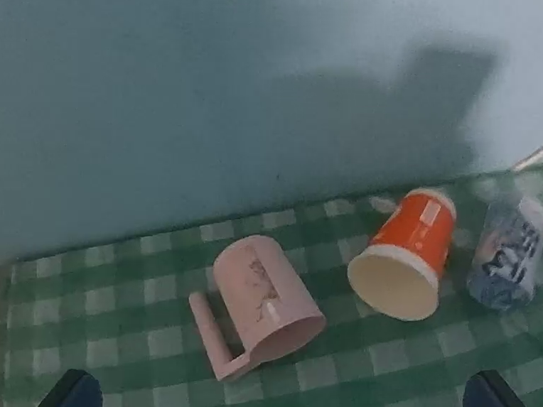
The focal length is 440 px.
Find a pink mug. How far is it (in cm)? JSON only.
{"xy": [269, 303], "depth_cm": 34.9}
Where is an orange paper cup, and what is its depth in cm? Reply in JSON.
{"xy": [395, 274], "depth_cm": 36.3}
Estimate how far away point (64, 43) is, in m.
0.266
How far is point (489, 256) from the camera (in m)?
0.368
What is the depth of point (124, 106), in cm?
33.0
